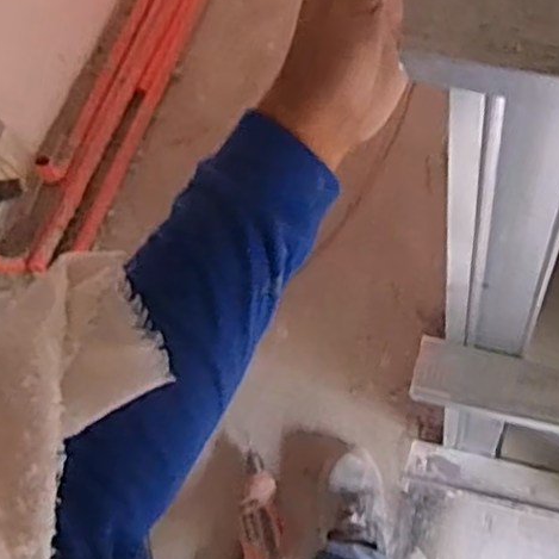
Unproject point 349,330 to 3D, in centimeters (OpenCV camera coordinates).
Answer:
(15.0, 10.5, 155.4)

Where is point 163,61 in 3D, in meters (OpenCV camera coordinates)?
(-0.279, -0.547, 1.933)

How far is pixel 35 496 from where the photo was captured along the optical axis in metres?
0.32

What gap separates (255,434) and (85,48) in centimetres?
105.6

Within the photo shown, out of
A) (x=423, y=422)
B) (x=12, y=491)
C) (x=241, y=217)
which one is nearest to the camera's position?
(x=12, y=491)

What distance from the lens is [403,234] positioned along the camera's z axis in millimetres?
1542

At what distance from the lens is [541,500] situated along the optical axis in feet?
4.49

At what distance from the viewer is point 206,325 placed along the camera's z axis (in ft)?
1.29

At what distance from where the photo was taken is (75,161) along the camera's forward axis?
1.83 metres

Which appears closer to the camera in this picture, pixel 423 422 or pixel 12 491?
pixel 12 491

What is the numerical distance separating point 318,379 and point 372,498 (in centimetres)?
27.5

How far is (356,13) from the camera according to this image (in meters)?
0.38

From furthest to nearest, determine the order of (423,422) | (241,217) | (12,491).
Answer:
(423,422) > (241,217) > (12,491)

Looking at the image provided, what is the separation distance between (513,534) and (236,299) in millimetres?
1144

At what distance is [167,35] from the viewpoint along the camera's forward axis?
76.74 inches

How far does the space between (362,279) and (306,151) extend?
1.17 metres

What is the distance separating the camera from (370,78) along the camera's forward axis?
0.41 meters

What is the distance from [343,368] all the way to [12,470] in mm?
1236

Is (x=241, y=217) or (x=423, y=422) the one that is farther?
(x=423, y=422)

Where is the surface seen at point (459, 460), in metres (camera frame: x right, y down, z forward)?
(0.347, 0.347, 1.413)

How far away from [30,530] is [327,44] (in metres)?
0.26

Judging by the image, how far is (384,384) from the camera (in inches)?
59.32
